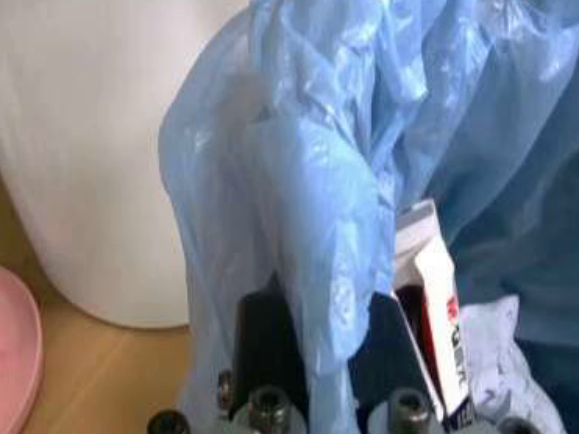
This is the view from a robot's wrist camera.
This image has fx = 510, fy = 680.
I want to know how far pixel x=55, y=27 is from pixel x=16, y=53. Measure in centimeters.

About 4.3cm.

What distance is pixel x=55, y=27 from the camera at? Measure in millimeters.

About 336mm.

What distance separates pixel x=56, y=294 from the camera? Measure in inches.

About 22.0in.

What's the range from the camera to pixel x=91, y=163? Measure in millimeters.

About 403mm.

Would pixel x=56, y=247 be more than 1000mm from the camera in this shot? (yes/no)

No.

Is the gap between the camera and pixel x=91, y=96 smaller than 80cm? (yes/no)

Yes.

